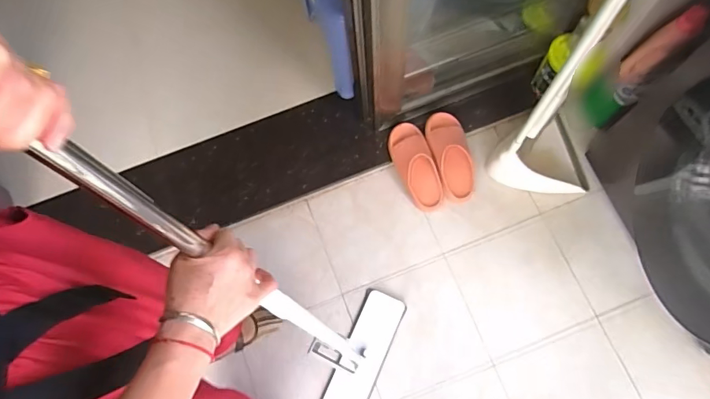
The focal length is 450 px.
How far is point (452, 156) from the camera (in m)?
1.22
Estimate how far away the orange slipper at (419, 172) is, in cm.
124.5
